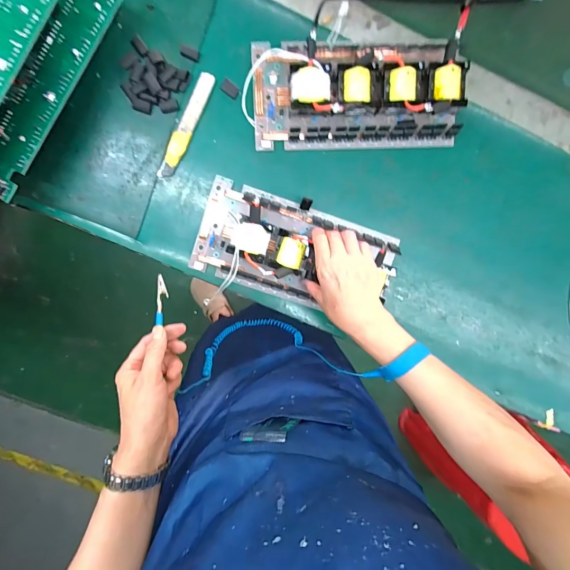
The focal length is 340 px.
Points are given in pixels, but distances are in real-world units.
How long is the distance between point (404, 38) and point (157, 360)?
1.737ft

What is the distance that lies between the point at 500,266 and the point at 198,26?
0.565 metres

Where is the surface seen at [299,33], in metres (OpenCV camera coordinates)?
(0.020, -0.345, 0.461)

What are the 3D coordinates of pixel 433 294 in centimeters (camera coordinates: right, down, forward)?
(23.3, 1.5, 53.5)

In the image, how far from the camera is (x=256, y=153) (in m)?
0.487

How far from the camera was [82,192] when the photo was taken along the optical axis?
0.484m

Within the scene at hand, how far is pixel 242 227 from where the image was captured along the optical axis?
463 mm

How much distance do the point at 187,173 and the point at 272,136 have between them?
13.4cm

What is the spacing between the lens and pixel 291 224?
500 millimetres

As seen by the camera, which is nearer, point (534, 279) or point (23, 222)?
point (534, 279)

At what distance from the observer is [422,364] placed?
371 mm

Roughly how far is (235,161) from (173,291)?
0.887 meters

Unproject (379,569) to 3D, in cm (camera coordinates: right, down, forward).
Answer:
(4.9, 14.8, 17.9)

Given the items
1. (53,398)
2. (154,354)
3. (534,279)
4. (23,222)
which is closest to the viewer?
(154,354)

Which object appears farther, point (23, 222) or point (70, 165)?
point (23, 222)

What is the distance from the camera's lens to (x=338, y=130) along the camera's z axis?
465 mm

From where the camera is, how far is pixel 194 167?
0.488 metres

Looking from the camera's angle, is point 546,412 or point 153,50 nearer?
point 153,50

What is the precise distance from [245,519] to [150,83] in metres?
0.517

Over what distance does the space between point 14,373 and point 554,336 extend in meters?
1.786

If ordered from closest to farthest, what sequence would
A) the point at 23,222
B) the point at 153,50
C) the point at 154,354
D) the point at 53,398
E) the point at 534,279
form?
the point at 154,354 < the point at 153,50 < the point at 534,279 < the point at 23,222 < the point at 53,398

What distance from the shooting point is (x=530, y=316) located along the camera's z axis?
1.798 ft

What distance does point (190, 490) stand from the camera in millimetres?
333
